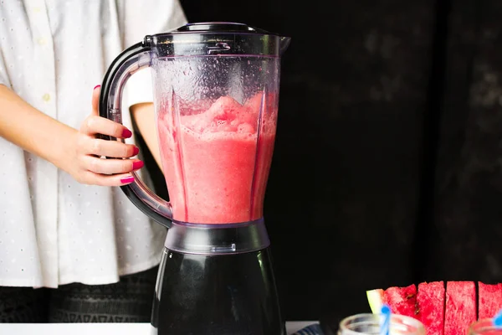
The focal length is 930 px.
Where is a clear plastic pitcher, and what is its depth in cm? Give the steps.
Pixel: (207, 118)
Edges: (205, 24), (208, 222)
Apparent size = sqrt((208 - 205)**2 + (222 - 24)**2) = 198 px
Physical size ~ 21.4 cm
Distance = focal length * physical size / apparent size = 930 * 21.4 / 198 = 100.5 cm
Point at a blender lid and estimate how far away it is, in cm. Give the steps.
Pixel: (217, 40)
Edges: (143, 42), (289, 40)
Apparent size = sqrt((289 - 143)**2 + (42 - 40)**2) = 146 px
Physical size ~ 15.4 cm
Distance = focal length * physical size / apparent size = 930 * 15.4 / 146 = 98.1 cm
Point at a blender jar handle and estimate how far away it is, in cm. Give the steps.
Pixel: (115, 115)
Edges: (119, 54), (151, 217)
Apparent size = sqrt((151 - 119)**2 + (217 - 54)**2) = 166 px
Physical size ~ 18.2 cm
Distance = focal length * physical size / apparent size = 930 * 18.2 / 166 = 102.0 cm
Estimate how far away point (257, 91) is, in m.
1.02
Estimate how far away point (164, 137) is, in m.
1.03
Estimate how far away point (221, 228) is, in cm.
99.8
